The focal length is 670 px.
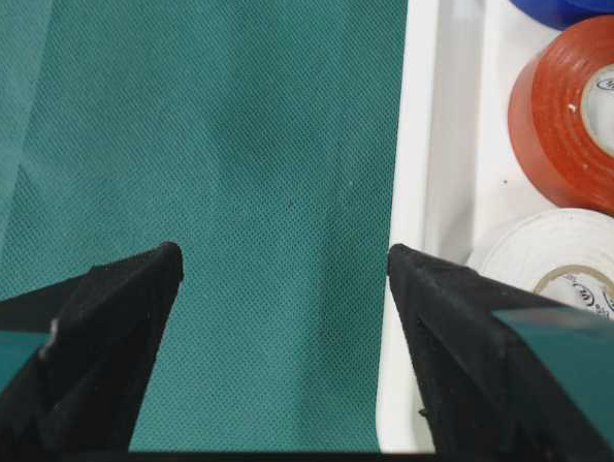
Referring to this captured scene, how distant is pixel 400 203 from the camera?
7.96 inches

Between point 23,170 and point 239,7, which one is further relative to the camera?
point 239,7

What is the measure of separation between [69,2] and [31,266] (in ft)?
0.316

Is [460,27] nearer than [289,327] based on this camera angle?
No

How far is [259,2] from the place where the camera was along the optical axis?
254 mm

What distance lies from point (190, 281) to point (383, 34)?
0.119m

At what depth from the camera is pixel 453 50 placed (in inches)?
10.12

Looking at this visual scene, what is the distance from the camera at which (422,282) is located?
13.2 cm

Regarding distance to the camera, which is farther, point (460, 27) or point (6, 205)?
point (460, 27)

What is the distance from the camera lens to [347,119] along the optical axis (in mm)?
251

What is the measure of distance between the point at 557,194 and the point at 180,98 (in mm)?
141

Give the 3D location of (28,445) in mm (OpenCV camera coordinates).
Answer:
(-37, 29, 89)

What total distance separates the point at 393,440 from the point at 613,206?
0.115 metres

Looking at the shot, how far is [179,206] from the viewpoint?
0.778ft

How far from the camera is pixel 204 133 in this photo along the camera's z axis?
24.3 cm

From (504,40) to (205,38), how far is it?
4.51 inches

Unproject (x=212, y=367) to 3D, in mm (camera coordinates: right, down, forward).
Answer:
(-33, 47, 229)

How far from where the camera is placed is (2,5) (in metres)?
0.240

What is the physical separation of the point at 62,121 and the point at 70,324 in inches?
6.17

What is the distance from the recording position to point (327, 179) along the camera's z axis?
246mm

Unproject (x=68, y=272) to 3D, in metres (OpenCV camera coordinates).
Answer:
(-0.081, 0.014, 0.228)
